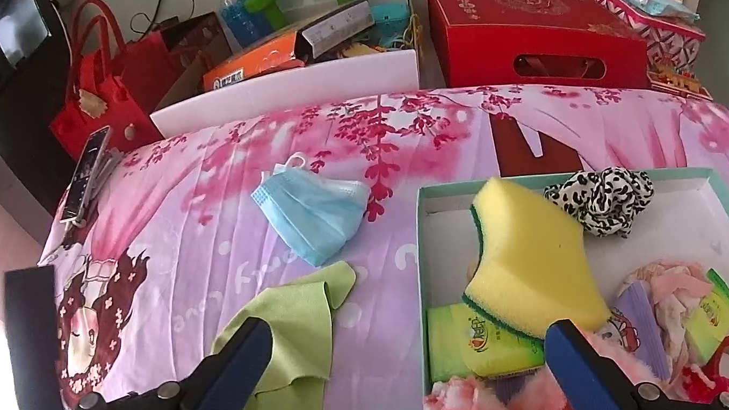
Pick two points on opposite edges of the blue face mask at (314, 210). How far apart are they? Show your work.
Physical span ≈ 8.0 cm
Edge pixels: (261, 180), (355, 234)
Span in pixels = √((355 - 261)² + (234 - 180)²) = 108 px
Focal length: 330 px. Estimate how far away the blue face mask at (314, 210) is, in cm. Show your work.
Depth = focal length · physical span / span in pixels = 330 · 8.0 / 108 = 24.4 cm
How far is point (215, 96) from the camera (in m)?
0.366
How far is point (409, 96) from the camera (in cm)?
35.1
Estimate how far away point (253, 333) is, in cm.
9.1
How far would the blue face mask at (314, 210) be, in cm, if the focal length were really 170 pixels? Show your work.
Depth = focal length · physical span / span in pixels = 170 · 8.0 / 108 = 12.6 cm
